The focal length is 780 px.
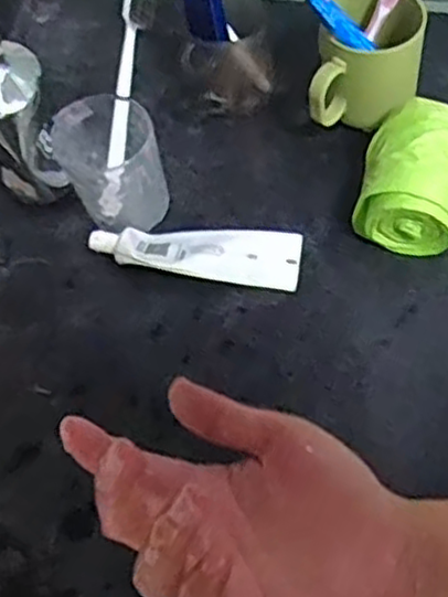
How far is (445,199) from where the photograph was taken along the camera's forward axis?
22.52 inches

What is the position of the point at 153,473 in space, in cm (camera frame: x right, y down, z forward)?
(-2.8, 7.2, 33.2)

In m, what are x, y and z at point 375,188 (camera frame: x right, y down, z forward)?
(0.113, -0.082, 0.574)

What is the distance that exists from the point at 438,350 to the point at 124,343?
0.236 meters

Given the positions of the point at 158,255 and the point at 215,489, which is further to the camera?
the point at 158,255

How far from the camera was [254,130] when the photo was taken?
2.248ft

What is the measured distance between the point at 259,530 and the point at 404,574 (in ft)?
0.198

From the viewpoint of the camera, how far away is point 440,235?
57.6 cm

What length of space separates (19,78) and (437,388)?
37.7cm

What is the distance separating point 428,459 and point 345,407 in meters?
0.069

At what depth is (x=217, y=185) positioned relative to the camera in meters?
0.670

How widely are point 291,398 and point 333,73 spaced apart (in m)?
0.255

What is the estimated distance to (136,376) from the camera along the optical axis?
0.597 meters

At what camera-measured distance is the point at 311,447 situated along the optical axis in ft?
1.091

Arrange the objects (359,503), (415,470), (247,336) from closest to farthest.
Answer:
(359,503), (415,470), (247,336)

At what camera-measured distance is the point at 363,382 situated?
1.858 ft

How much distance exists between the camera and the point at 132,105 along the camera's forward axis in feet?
1.965

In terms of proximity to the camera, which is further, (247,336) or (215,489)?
(247,336)

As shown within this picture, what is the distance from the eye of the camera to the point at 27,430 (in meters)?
0.578

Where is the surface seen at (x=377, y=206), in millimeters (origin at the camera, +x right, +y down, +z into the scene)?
(114, -68, 572)

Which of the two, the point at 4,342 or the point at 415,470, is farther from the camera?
the point at 4,342

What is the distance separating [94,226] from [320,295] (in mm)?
193

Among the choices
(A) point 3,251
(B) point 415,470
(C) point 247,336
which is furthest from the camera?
(A) point 3,251
